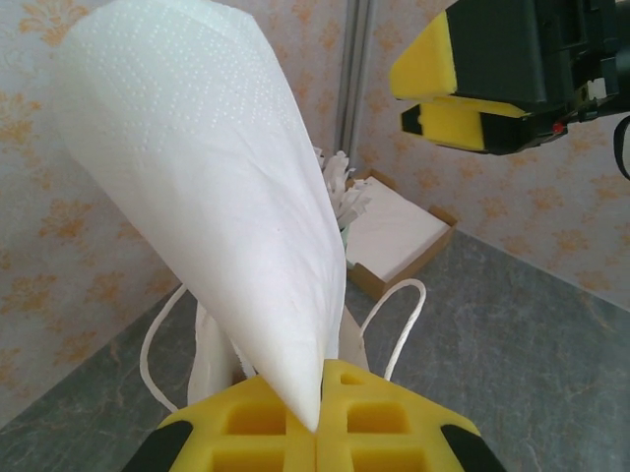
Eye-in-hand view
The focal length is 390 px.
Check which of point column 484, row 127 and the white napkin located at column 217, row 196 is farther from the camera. That would be point column 484, row 127.
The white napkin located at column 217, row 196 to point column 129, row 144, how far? approx 1.7 cm
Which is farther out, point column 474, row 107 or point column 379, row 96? It would be point column 379, row 96.
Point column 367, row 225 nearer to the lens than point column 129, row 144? no
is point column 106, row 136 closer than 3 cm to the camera no
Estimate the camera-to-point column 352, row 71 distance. 73.6 cm from the camera.
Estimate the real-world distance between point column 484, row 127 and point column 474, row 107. My estimate is 9.5 cm.
